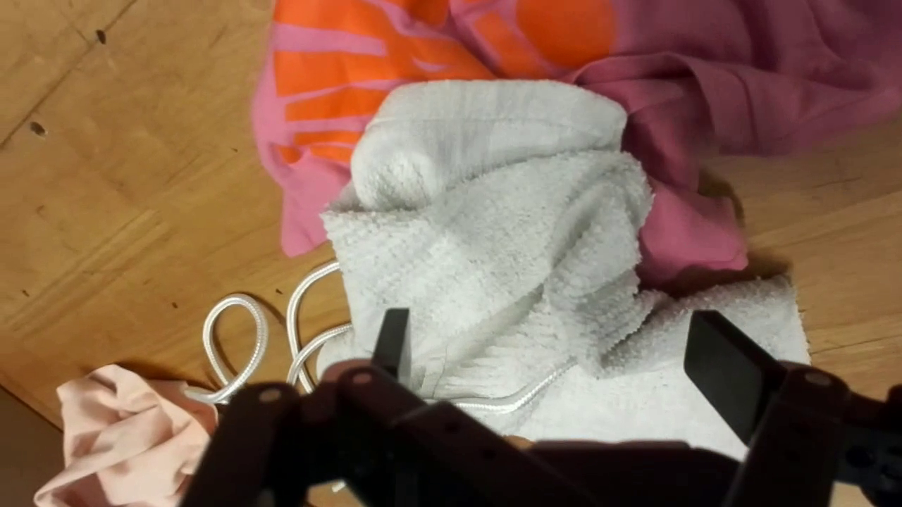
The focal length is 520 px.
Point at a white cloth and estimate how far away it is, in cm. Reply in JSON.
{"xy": [483, 219], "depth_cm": 20.4}
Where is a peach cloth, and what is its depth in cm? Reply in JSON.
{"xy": [136, 428], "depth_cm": 41.1}
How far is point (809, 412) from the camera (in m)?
0.10
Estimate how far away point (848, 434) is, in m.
0.11
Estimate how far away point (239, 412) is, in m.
0.10
